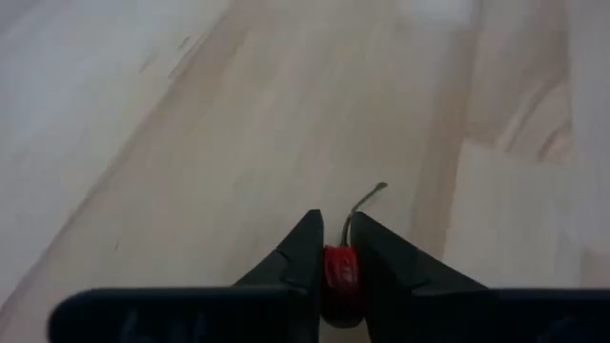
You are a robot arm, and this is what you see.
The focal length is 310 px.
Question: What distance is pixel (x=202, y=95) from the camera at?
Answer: The camera is 14.6 centimetres from pixel (x=202, y=95).

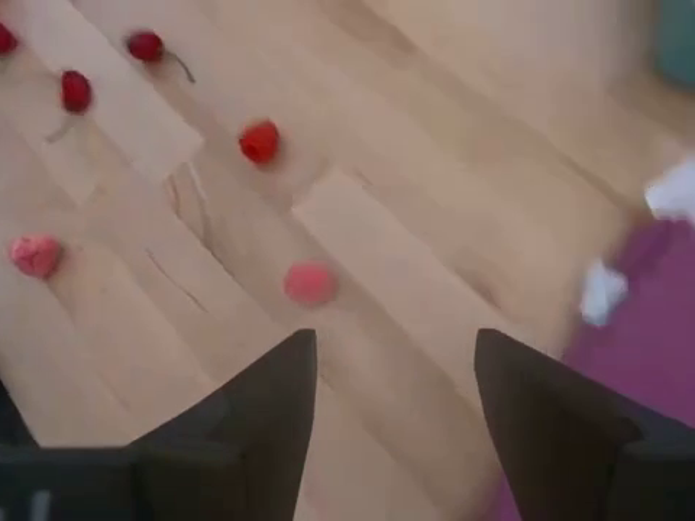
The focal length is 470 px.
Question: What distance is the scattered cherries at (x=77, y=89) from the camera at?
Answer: The camera is 33.8 centimetres from the scattered cherries at (x=77, y=89).

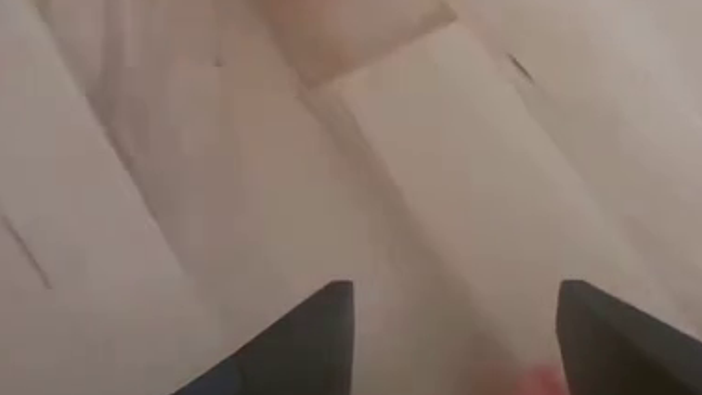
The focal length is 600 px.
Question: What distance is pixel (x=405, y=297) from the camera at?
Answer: The camera is 13.6 centimetres from pixel (x=405, y=297).

